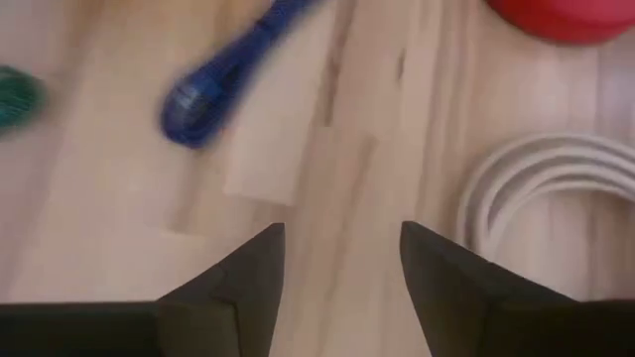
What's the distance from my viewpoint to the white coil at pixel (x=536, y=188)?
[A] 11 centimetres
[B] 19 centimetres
B
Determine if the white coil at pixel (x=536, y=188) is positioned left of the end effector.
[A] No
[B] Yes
A
